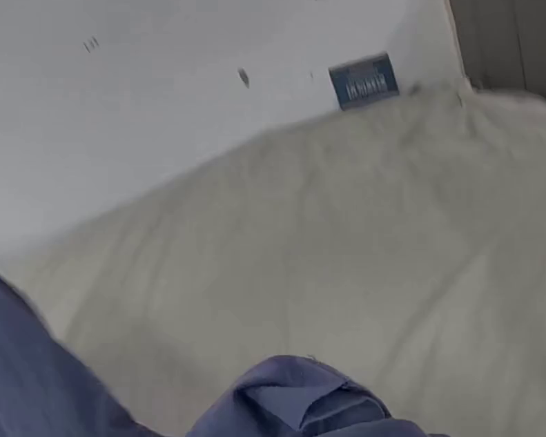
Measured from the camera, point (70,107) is 1.07 m away.
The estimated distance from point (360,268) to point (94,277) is 0.54 m.
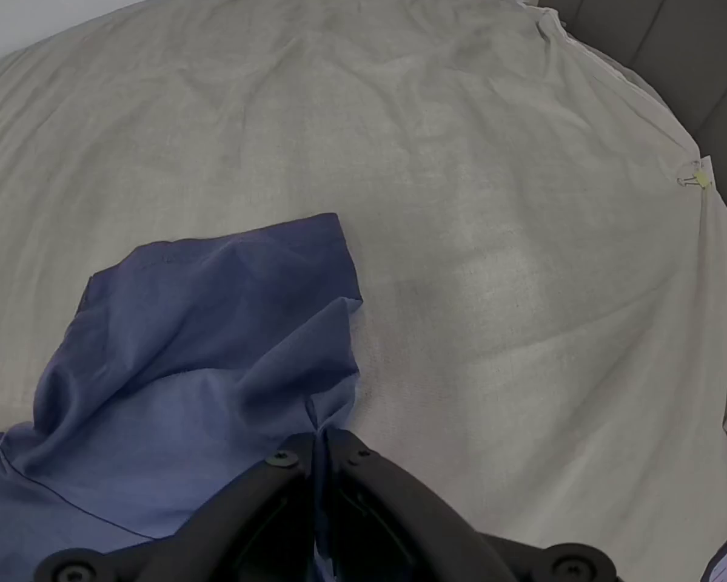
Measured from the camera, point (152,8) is 0.37 m away.
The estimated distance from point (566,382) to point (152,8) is 0.72 m.
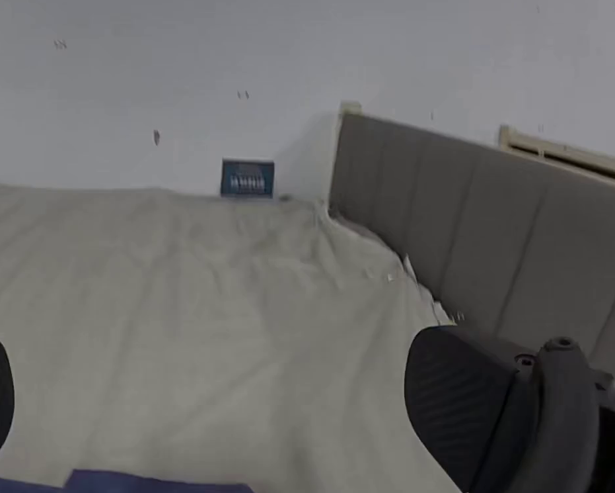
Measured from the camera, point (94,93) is 0.96 m away.
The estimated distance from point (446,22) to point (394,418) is 1.37 m.
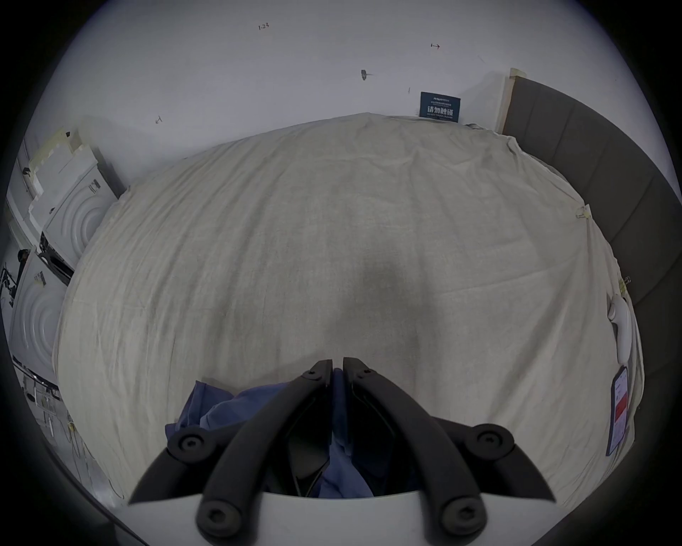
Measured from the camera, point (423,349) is 0.18 m away.
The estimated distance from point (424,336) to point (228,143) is 0.91 m.
